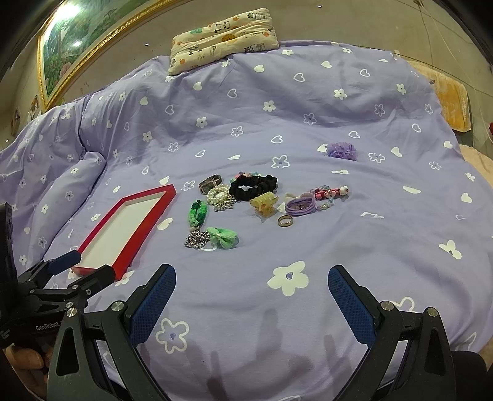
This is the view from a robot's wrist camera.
(1) Which way, left or right, should the view swing so the shot moves off the purple frilly scrunchie located at (341,149) and onto the yellow hair clip?
Solution: left
(2) If the photo were rotated 180 degrees, which side of the purple frilly scrunchie located at (341,149) would the yellow hair clip be on, left or right?
Solution: right
